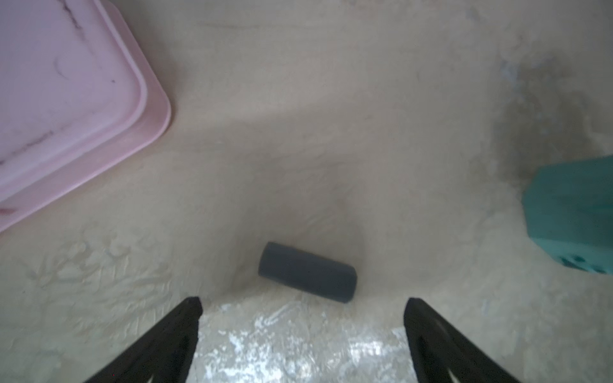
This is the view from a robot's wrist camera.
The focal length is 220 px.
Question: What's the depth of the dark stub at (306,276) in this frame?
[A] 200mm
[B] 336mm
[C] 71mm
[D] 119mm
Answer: [D]

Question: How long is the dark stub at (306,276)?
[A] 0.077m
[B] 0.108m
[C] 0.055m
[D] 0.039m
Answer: [C]

